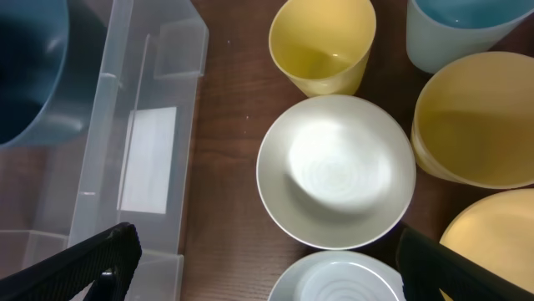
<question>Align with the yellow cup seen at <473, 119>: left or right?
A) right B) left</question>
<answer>A)</answer>
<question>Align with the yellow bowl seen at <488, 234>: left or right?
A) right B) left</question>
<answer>A)</answer>
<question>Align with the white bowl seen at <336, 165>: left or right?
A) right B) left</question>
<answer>A)</answer>
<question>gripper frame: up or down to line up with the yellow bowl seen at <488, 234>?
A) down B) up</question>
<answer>A)</answer>
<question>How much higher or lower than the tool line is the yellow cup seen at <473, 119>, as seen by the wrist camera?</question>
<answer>up: 0.6 cm</answer>
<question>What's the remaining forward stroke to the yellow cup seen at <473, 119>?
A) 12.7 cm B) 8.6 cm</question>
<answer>A)</answer>
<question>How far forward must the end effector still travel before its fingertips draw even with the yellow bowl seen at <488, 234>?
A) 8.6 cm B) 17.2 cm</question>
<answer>A)</answer>
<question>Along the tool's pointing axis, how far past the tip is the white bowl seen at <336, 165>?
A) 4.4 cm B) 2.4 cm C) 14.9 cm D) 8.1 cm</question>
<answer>C)</answer>
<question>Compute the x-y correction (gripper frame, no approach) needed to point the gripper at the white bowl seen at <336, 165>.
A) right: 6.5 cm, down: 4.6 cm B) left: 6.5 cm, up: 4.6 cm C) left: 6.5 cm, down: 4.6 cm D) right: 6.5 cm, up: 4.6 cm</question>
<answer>A)</answer>
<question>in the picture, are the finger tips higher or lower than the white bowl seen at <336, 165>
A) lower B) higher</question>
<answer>A)</answer>
